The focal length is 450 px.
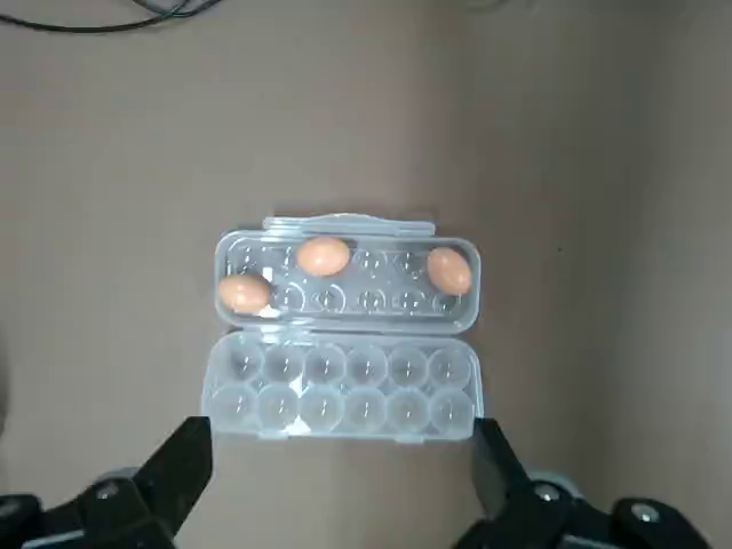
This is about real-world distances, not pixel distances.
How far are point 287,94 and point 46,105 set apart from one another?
0.277 m

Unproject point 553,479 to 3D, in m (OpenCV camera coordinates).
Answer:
(0.224, 0.241, 0.532)

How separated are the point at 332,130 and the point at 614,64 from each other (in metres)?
0.328

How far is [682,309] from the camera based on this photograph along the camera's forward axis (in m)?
0.520

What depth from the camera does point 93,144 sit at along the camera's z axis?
507 millimetres

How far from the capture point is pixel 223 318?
51.3cm

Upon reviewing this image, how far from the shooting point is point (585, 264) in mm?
518

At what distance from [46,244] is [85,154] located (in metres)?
0.115

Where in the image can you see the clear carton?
(343, 364)

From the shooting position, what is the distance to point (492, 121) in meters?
0.503

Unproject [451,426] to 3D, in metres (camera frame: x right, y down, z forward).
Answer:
(0.090, 0.156, 0.477)

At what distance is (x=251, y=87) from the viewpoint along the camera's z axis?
0.500 m

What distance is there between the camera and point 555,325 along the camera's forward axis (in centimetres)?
52.4

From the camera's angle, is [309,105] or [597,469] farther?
[597,469]

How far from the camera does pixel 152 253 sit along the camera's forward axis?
519 millimetres

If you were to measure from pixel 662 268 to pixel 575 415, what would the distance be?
202mm

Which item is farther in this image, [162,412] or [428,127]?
[162,412]
